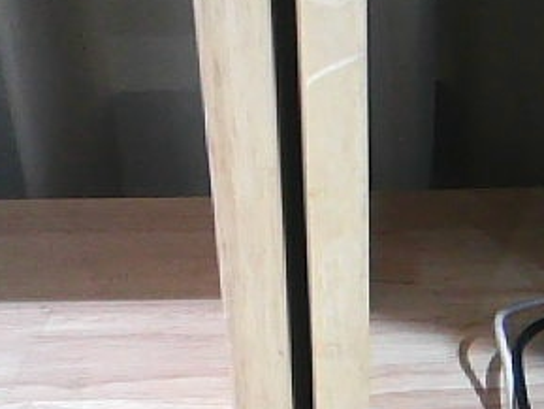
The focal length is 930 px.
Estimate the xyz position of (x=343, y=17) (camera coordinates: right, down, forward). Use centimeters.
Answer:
(1.8, -4.6, 23.3)

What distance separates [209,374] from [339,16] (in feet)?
0.718

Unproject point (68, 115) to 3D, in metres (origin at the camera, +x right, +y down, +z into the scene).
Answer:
(-0.142, -0.062, 0.673)

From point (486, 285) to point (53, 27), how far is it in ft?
1.148

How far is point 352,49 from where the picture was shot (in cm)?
23.6

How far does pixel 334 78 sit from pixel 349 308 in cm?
7.0

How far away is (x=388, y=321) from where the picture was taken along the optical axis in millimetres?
446

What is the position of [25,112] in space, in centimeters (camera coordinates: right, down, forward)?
(-17.0, -6.3, 66.9)

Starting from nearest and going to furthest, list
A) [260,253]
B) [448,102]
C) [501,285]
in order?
1. [260,253]
2. [501,285]
3. [448,102]

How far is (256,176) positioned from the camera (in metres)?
0.249

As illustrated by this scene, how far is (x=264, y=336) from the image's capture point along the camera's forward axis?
0.269m

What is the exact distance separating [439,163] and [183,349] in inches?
11.49

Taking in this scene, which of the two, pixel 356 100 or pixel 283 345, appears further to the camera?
pixel 283 345

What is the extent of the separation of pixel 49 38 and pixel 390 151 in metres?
0.244

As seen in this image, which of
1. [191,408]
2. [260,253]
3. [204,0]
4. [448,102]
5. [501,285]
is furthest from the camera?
[448,102]

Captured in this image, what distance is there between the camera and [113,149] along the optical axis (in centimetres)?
68.4

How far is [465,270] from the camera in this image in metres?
0.484

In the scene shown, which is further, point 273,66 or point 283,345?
point 283,345

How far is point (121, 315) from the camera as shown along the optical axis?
0.458 metres

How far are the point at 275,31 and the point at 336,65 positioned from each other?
18 mm

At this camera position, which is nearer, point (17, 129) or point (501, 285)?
point (501, 285)

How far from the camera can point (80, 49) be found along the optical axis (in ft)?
2.146

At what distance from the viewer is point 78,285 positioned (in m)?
0.488
